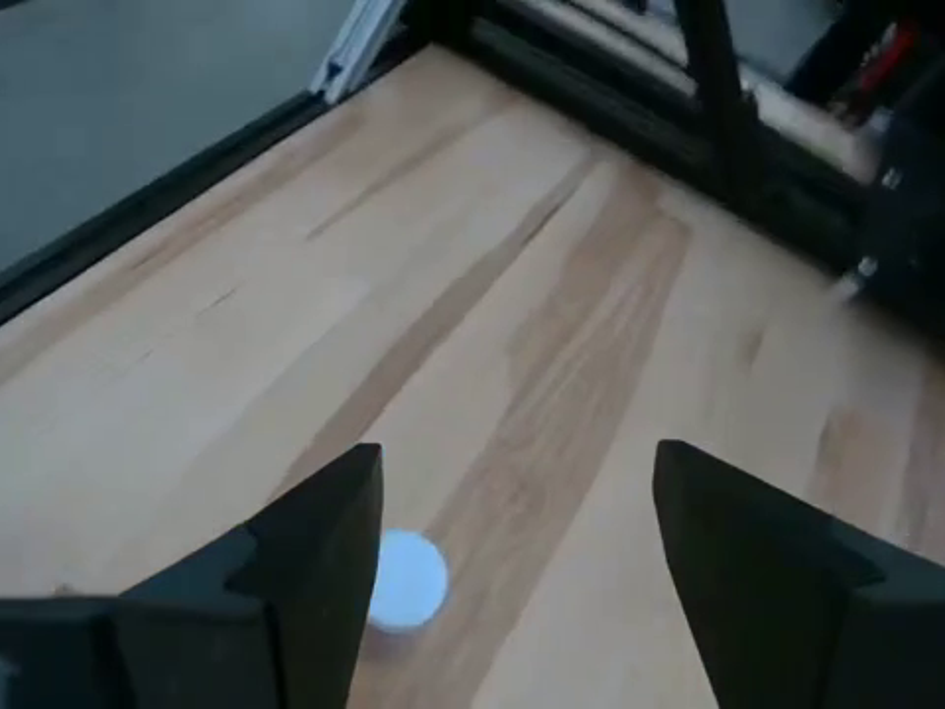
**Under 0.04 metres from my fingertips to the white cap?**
No

